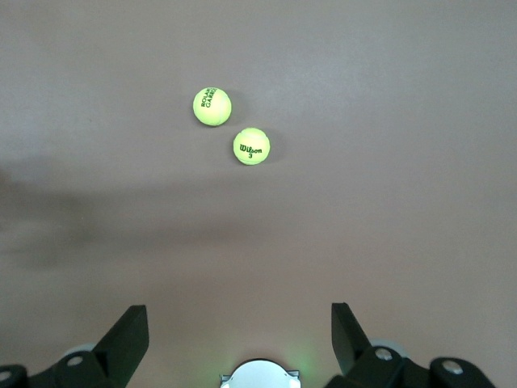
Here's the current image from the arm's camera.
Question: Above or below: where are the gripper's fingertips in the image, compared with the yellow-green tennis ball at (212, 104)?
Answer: below

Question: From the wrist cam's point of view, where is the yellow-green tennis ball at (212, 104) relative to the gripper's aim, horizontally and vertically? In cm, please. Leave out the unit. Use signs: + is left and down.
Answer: [+6.7, -17.1]

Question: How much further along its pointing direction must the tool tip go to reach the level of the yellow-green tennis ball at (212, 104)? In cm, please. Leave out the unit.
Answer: 39.5

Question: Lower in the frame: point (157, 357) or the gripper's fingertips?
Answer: point (157, 357)

